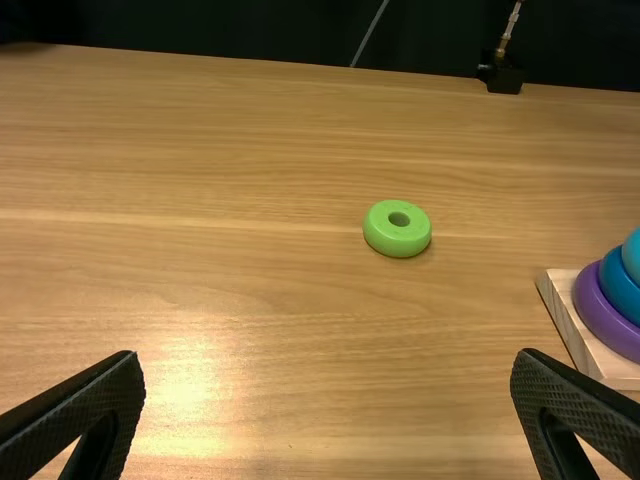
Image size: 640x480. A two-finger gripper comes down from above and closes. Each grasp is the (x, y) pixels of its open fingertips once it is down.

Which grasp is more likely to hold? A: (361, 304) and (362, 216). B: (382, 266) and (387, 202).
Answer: B

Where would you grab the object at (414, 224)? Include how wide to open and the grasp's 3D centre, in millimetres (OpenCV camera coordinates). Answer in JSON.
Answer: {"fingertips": [[350, 221], [441, 247]], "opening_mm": 74, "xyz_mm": [56, -3, 308]}

